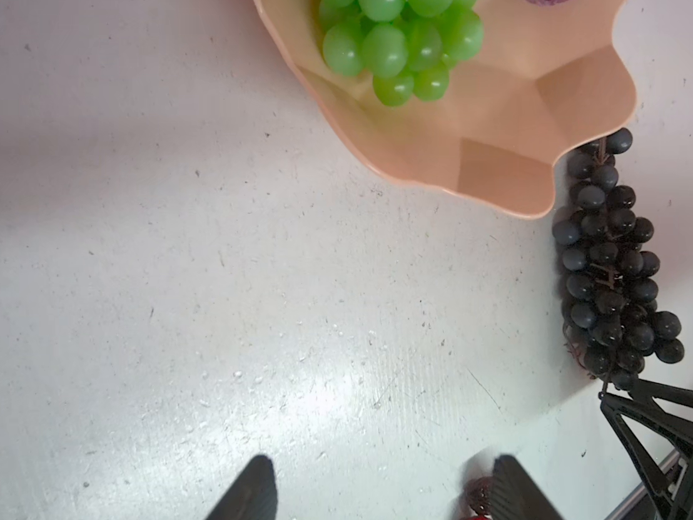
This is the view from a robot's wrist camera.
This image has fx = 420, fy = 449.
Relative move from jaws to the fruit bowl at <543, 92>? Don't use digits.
Right by ten centimetres, up by five centimetres, forward by twenty centimetres
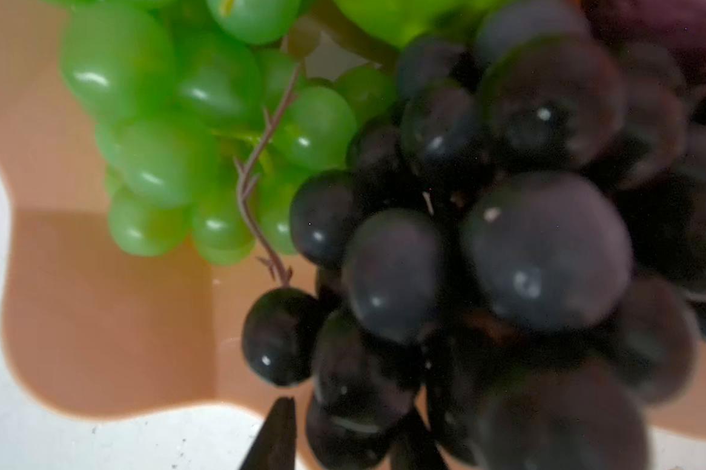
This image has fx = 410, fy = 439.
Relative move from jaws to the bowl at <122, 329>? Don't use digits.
Left by six centimetres, up by zero centimetres, forward by two centimetres
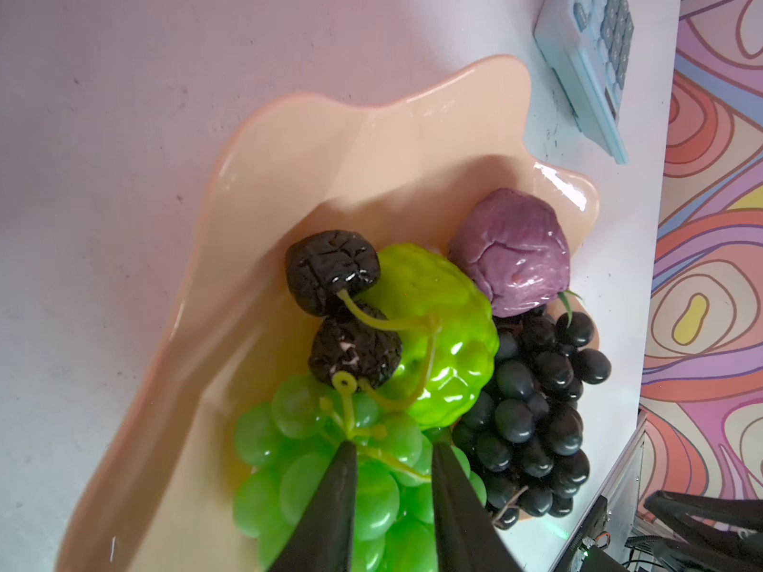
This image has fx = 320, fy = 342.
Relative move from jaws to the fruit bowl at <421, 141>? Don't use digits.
Right by one centimetre, up by eight centimetres, forward by seven centimetres
